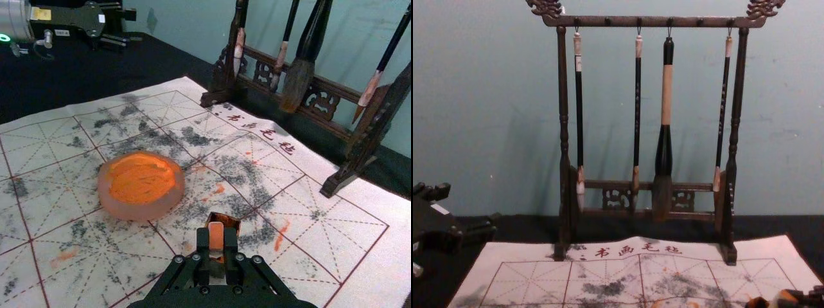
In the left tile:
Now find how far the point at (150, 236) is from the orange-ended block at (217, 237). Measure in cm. ~11.0 centimeters.
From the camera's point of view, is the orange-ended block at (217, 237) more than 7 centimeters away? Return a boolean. True
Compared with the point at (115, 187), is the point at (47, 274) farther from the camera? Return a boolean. False
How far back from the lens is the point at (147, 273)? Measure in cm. ~21.2 centimeters.
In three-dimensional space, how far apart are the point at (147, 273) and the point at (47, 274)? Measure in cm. ~8.1 centimeters.
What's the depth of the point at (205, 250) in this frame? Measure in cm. ~14.3 centimeters.
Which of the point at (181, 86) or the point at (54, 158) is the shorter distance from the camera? The point at (54, 158).
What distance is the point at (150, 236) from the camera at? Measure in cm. ~24.0 centimeters.
